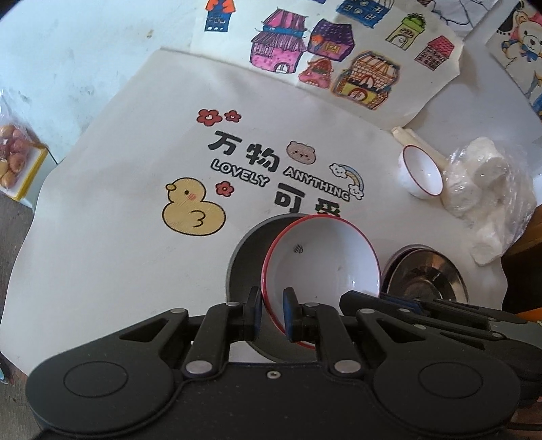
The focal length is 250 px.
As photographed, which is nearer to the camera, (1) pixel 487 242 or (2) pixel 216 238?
(2) pixel 216 238

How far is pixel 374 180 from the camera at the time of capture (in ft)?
1.098

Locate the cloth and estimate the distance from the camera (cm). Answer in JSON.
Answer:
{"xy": [119, 169], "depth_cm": 23.6}

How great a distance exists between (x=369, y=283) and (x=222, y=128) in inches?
9.61

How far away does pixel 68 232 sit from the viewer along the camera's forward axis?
0.648 feet

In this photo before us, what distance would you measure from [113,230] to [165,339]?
19.2 centimetres

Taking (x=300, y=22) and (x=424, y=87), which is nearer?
(x=300, y=22)

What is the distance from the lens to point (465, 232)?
1.187 feet

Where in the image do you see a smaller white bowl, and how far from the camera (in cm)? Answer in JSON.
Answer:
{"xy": [422, 173], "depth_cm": 36.1}

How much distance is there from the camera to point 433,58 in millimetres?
240

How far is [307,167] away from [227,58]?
0.754 feet

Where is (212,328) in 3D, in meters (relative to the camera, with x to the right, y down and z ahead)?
(-0.021, 0.033, 0.081)

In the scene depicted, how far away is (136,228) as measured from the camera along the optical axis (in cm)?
22.3

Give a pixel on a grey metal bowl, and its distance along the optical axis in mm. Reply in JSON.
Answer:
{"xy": [242, 261], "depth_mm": 178}

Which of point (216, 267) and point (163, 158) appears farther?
point (163, 158)

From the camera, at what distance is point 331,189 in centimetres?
30.5

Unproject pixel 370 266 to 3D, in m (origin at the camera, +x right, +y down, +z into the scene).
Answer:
(0.070, 0.024, 0.173)

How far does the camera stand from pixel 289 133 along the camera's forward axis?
1.042ft

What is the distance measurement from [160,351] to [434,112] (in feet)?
1.519

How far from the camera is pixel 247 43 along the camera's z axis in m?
0.300
